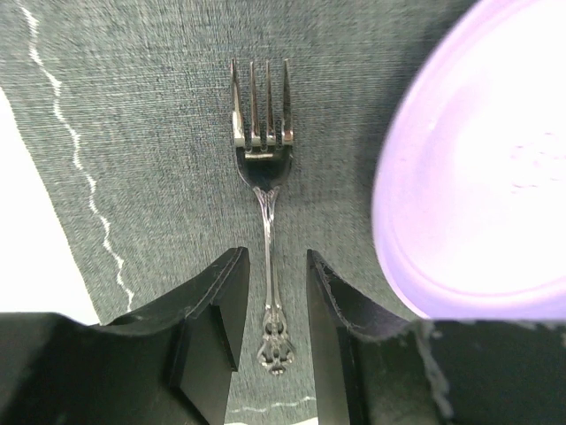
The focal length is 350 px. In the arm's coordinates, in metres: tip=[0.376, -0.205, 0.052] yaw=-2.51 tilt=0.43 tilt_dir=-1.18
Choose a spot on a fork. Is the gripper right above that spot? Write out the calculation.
Fork: pixel (263, 212)
Going straight down, the gripper lands at: (271, 218)
Error right in the picture ≈ -0.004 m
Error up in the picture ≈ 0.003 m
Picture right, in the arm's axes = (cos(yaw), sin(yaw)) = (cos(-2.51), sin(-2.51)) = (-0.807, -0.590)
Picture up, in the arm's axes = (-sin(yaw), cos(yaw)) = (0.590, -0.807)
Move = error right × picture right + error up × picture up = -0.004 × (-0.807, -0.590) + 0.003 × (0.590, -0.807) = (0.005, 0.000) m
Goal = tip + move = (0.376, -0.205) + (0.005, 0.000) = (0.381, -0.205) m
Distance to move = √(0.005² + 0.000²) = 0.005 m
Lined up (within 0.02 m)? 0.005 < 0.02, so yes
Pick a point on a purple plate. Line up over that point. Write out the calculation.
Purple plate: pixel (477, 177)
Going straight down, the gripper lands at: (271, 218)
Error right in the picture ≈ 0.105 m
Error up in the picture ≈ 0.020 m
Picture right, in the arm's axes = (cos(yaw), sin(yaw)) = (cos(-2.51), sin(-2.51)) = (-0.807, -0.590)
Picture up, in the arm's axes = (-sin(yaw), cos(yaw)) = (0.590, -0.807)
Move = error right × picture right + error up × picture up = 0.105 × (-0.807, -0.590) + 0.020 × (0.590, -0.807) = (-0.073, -0.078) m
Goal = tip + move = (0.376, -0.205) + (-0.073, -0.078) = (0.303, -0.283) m
Distance to move = √((-0.073)² + (-0.078)²) = 0.107 m
Lined up before moving (within 0.02 m)? 0.107 ≥ 0.02, so no
